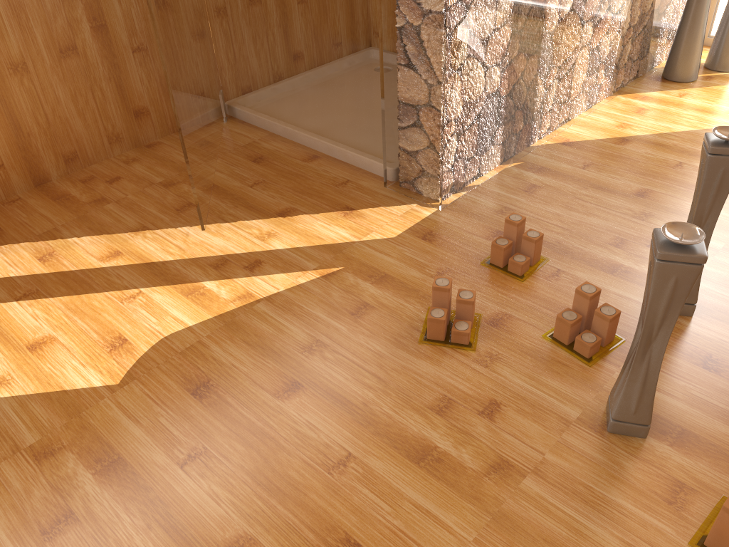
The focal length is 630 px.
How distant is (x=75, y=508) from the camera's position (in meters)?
1.23

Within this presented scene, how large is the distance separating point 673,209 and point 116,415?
1.71 metres

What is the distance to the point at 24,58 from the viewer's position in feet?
6.97

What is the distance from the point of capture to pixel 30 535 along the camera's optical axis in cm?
119

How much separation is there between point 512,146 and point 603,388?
3.56 ft

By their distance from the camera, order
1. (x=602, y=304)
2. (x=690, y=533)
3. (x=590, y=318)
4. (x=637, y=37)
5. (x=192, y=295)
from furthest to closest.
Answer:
1. (x=637, y=37)
2. (x=192, y=295)
3. (x=602, y=304)
4. (x=590, y=318)
5. (x=690, y=533)

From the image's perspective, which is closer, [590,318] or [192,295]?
[590,318]

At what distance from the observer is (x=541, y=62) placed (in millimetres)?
2154

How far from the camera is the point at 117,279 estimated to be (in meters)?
1.84

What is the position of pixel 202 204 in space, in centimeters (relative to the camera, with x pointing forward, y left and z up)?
(198, 51, 22)

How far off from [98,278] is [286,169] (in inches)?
31.4

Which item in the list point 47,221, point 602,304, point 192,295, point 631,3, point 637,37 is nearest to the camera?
point 602,304

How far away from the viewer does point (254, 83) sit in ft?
9.36

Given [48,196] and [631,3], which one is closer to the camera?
[48,196]

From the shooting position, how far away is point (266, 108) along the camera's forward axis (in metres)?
2.78

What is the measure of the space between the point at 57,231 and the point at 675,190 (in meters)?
2.04

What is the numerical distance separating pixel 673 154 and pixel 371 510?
1.78 metres

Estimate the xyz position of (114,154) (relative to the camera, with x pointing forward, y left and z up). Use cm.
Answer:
(250, 99, 47)

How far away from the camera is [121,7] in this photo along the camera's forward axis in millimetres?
2296

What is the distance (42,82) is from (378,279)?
1.41 m

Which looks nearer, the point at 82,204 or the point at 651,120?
the point at 82,204

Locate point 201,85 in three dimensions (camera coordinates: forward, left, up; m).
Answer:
(2.19, 0.57, 0.65)

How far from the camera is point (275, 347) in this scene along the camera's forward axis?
5.16 feet
